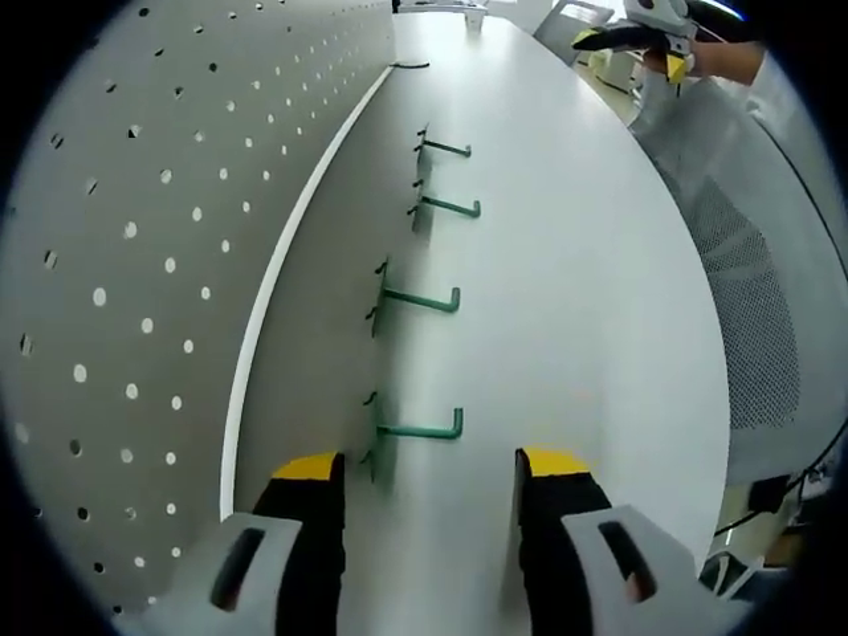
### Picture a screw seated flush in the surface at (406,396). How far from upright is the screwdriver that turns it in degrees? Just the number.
0

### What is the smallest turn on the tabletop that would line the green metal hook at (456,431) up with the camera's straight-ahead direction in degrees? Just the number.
86

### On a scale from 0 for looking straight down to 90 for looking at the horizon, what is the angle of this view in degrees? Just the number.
22

